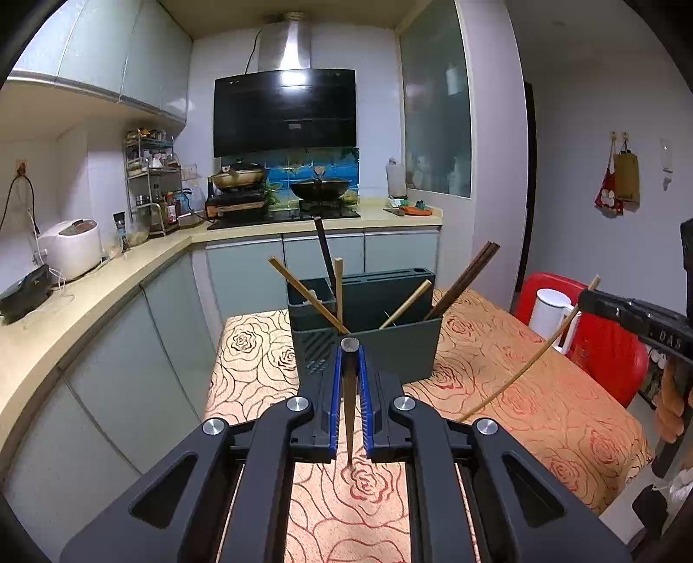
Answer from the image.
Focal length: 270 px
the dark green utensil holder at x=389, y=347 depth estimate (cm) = 35.2
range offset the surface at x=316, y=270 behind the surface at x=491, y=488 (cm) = 117.2
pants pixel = Pants not found.
